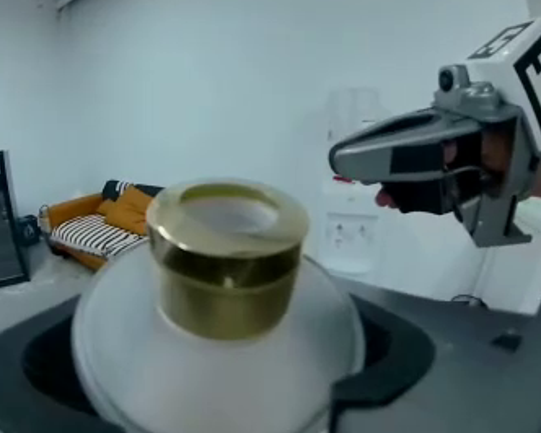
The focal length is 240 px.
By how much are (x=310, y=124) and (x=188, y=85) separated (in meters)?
0.971

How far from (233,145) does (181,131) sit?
0.474 metres

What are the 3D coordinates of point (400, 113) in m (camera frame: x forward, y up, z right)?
(1.314, 0.553, 0.771)

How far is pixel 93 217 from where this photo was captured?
191.6 centimetres

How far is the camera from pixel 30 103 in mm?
1717

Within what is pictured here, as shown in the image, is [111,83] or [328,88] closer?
[328,88]

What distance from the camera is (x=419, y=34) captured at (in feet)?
3.650

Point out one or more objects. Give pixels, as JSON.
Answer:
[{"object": "small container", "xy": [222, 311]}]

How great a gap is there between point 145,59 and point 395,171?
2.239m

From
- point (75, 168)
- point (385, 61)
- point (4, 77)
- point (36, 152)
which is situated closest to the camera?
point (385, 61)

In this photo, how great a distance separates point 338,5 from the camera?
115.6 centimetres

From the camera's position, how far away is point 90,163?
2.243m

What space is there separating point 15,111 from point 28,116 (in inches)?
6.49

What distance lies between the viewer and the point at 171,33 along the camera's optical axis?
1.476 meters

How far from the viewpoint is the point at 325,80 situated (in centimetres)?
135.5

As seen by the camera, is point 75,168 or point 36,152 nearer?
point 36,152

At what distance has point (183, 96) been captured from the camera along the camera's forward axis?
1648mm

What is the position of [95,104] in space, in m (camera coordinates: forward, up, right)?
(1.956, 1.117, -1.811)
